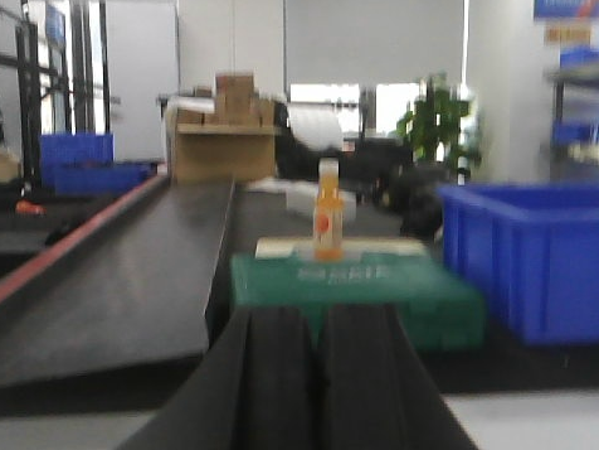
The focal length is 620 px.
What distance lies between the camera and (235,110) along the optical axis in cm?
278.7

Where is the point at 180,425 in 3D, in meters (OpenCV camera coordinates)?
(-0.016, 0.027, 0.087)

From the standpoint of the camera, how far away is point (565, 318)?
0.852 metres

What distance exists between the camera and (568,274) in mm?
841

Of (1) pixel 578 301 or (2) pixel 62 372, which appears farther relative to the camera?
(1) pixel 578 301

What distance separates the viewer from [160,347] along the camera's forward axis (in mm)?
727

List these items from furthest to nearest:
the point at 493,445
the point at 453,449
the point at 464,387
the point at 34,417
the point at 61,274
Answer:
the point at 61,274 > the point at 464,387 > the point at 34,417 > the point at 493,445 > the point at 453,449

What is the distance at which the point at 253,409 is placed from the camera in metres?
0.092

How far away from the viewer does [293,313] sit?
118mm

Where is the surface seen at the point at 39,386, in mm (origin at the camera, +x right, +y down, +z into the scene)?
(-311, 192, 771)

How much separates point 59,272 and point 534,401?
0.812 m

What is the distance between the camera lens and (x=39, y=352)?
0.772 metres

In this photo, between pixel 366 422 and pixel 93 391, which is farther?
pixel 93 391

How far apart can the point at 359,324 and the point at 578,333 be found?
0.846 meters

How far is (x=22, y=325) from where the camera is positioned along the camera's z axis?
0.886 m

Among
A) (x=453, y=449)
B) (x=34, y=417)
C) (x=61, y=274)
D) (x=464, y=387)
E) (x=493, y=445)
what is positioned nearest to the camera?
(x=453, y=449)

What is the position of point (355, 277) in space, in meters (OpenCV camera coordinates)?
(0.082, 0.077, 0.910)

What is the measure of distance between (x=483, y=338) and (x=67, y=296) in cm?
64.3

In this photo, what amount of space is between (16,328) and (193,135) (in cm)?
188.7

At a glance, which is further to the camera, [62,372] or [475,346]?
[475,346]

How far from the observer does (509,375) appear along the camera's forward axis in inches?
32.22

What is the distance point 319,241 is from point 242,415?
120.1 cm

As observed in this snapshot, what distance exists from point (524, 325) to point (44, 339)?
63.1 centimetres
